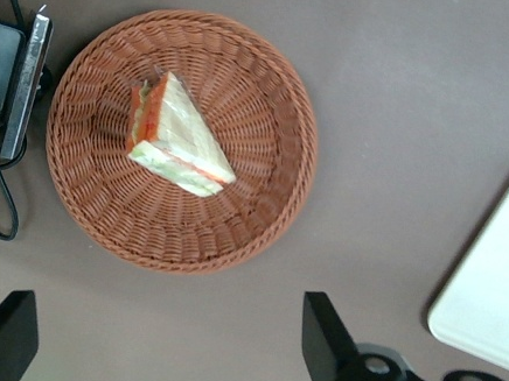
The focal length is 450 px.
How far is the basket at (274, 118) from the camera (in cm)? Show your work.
Actual size ~ 29.0 cm
Edges: (46, 142), (315, 142)
Size in the image = 315 - 46 = 269 px
Distance = focal length * actual size / size in the image = 450 * 29.0 / 269 = 48.5 cm
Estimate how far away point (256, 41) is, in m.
0.457
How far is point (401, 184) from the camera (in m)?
0.545
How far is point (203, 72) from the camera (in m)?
0.504
